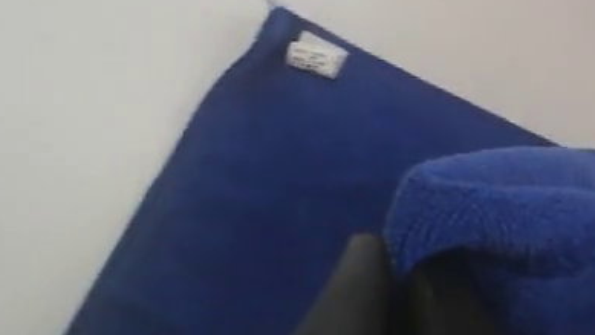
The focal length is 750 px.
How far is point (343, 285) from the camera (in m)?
0.099
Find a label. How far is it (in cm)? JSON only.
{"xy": [315, 57], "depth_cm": 39.0}
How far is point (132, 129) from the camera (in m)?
0.373
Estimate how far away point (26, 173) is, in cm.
36.4
